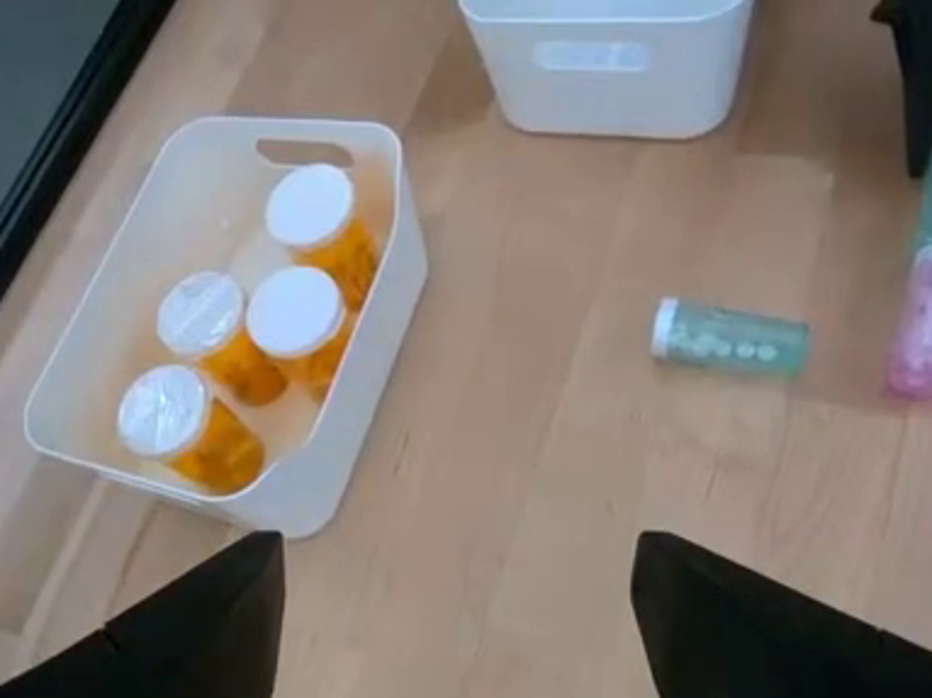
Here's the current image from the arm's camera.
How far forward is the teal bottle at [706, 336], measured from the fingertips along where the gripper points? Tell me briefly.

I'd say 10.0 in.

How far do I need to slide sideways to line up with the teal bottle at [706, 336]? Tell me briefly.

Estimate: 5.4 in right.

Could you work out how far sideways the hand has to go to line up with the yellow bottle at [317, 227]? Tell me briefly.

It's 1.6 in left.

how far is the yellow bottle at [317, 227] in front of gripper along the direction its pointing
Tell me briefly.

Around 11.5 in forward.

